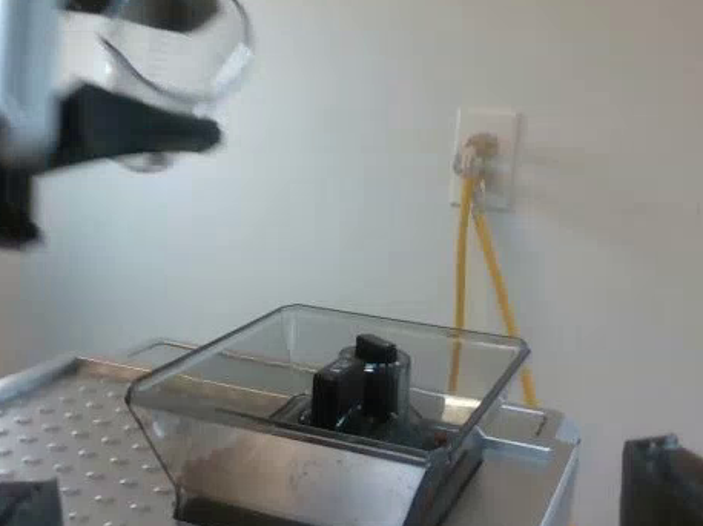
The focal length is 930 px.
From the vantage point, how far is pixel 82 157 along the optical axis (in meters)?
0.352

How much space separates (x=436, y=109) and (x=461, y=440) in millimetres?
933

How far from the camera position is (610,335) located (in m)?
1.186

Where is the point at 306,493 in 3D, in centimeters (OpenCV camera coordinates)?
(-1.7, 8.5, 34.3)

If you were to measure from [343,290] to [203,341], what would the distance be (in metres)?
0.233

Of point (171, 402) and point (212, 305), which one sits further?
point (212, 305)

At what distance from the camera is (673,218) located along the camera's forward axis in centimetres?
115.2

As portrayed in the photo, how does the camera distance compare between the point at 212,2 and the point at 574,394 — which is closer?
the point at 212,2

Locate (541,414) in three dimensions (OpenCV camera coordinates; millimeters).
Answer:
(108, 87, 534)

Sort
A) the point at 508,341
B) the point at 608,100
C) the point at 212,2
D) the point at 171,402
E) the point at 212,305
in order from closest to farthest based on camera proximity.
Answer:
the point at 171,402, the point at 212,2, the point at 508,341, the point at 608,100, the point at 212,305

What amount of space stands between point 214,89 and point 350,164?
89.3 cm

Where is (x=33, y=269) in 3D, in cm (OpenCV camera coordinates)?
(-49.1, 1.0, 144.2)

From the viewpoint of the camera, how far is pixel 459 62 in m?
1.208

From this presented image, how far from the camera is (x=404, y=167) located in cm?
124.6

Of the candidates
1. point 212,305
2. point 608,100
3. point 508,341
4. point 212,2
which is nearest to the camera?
point 212,2

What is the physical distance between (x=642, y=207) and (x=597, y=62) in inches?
7.23

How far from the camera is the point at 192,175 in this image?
1.341 metres

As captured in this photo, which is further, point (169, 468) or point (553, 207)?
point (553, 207)

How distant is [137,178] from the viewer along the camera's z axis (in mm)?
1368

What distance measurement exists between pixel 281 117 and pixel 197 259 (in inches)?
9.52

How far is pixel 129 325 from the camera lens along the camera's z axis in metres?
1.406

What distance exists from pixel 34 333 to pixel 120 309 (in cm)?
16.2

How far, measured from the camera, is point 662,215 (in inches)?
45.48
